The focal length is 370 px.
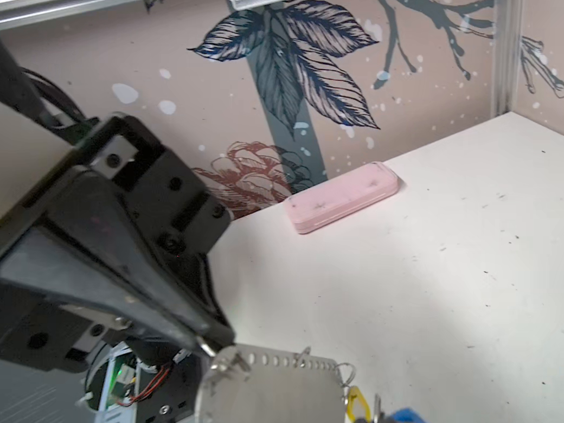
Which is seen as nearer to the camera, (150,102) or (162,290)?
(162,290)

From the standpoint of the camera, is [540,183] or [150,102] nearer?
[540,183]

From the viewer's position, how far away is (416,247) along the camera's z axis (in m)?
0.523

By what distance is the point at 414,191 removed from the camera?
2.065 feet

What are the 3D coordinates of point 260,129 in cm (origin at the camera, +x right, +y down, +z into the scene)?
(-3.2, -14.8, 74.8)

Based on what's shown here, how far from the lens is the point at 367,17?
682mm

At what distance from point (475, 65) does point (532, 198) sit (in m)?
0.374

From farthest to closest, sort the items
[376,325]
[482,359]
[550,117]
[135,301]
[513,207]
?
1. [550,117]
2. [513,207]
3. [376,325]
4. [482,359]
5. [135,301]

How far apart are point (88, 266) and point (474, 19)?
831mm

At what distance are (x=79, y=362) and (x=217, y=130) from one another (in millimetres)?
575

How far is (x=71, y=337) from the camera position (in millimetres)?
187

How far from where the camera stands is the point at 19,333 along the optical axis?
0.562 ft

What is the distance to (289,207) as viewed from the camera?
2.188 ft

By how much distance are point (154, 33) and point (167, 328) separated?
24.41 inches

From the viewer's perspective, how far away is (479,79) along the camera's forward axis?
77.0 cm

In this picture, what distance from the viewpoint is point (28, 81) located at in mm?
231

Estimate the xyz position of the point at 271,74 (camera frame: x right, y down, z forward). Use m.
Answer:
(-0.011, -0.235, 0.706)
